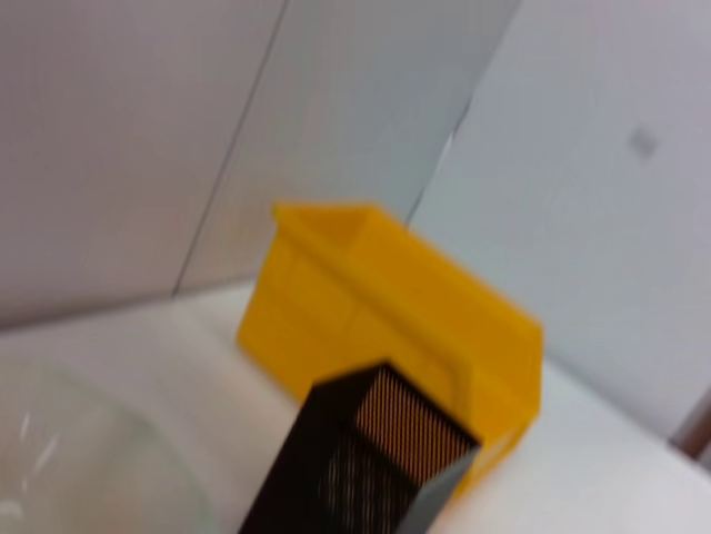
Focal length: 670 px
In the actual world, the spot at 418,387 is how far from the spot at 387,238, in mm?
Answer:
226 millimetres
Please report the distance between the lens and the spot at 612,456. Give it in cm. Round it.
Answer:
68 centimetres
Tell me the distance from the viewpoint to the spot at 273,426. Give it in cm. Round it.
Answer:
47 centimetres
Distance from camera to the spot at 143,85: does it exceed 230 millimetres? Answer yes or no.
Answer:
yes
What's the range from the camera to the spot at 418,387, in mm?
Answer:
382 millimetres
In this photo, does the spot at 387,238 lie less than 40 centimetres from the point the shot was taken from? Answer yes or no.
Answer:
no
